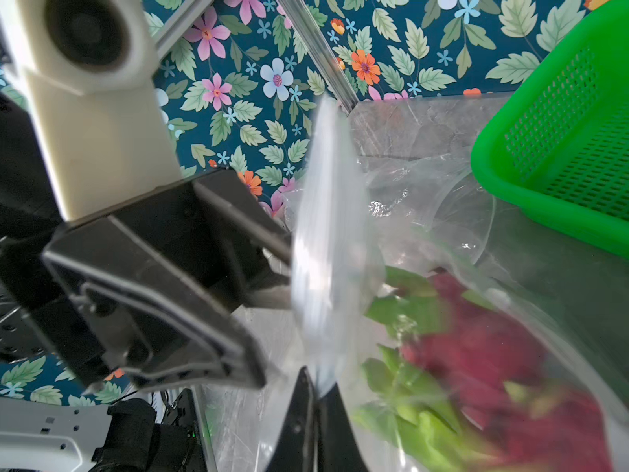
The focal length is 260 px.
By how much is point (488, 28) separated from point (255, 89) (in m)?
0.47

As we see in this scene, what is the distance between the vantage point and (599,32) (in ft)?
0.94

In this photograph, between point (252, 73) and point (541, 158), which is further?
point (252, 73)

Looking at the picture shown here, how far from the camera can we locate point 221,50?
22.24 inches

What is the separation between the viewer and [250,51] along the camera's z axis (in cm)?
59.2

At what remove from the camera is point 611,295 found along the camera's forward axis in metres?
0.25

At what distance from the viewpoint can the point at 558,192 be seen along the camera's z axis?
0.31 meters

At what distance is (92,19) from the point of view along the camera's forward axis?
3.27 inches

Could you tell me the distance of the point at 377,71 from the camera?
605 millimetres

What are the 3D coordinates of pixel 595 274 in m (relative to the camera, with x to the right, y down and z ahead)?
(0.270, 0.035, 0.260)

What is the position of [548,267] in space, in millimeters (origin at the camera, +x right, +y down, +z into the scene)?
(246, 31, 284)

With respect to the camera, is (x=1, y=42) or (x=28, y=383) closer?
(x=1, y=42)

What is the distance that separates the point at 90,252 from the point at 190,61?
23.69 inches

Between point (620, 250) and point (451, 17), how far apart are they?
0.38 meters

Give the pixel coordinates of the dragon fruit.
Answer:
[491, 359]

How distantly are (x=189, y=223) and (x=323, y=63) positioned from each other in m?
0.68

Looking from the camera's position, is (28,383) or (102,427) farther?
(28,383)

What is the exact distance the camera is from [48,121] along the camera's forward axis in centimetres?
8.6
